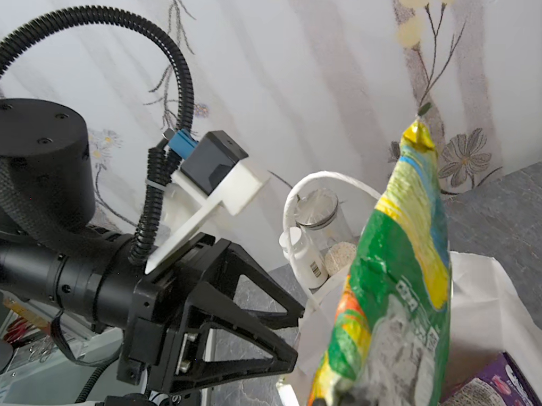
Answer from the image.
What is the depth value of the spot at pixel <200, 362>? [m]

0.241 m

Say whether the spot at pixel <311, 278> sits closer to the lens than the spot at pixel <291, 40> does. Write 1 for yes and 0 for no.

0

I want the one farther from the camera, the spot at pixel <522, 91> or the spot at pixel <9, 280>.

the spot at pixel <522, 91>

Checking: how far is the spot at pixel <124, 147> from my camera right now? [m]

0.598 m

the depth at the spot at pixel <497, 248>? [m]

0.499 m

I'm wondering how far the spot at pixel <124, 147> is from the spot at pixel <311, 278>. [m]

0.351 m

